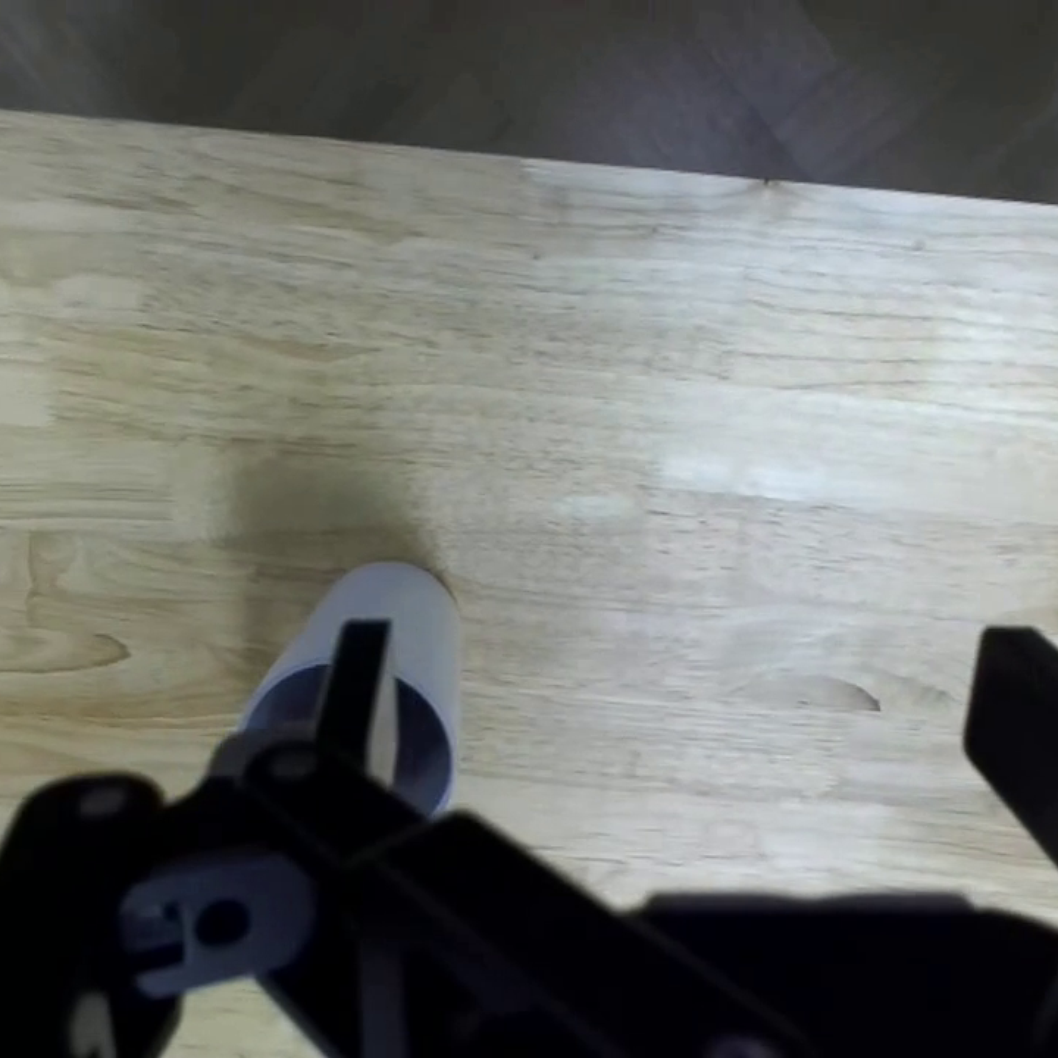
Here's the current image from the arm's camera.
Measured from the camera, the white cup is 425 millimeters away.
